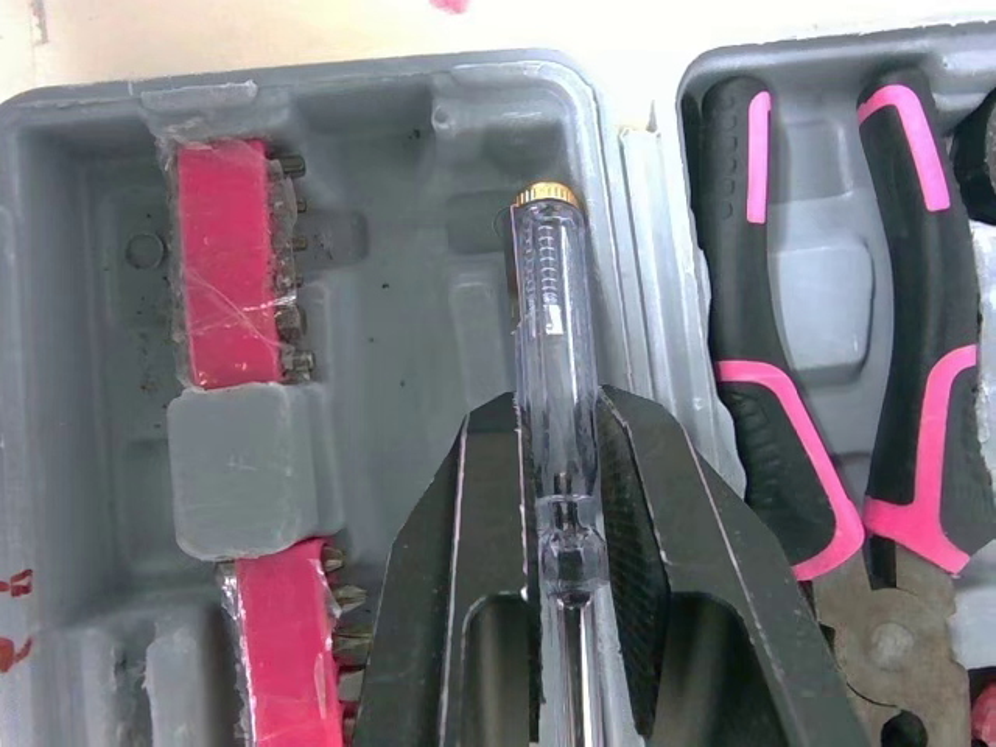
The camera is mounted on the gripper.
> Along whichever side is longest, how long is the pink bit holders near (235, 265)? Use centimeters.
Around 4.6 cm
> I'm curious how wide the pink bit holders near (235, 265) is. Use centimeters.
Around 1.7 cm
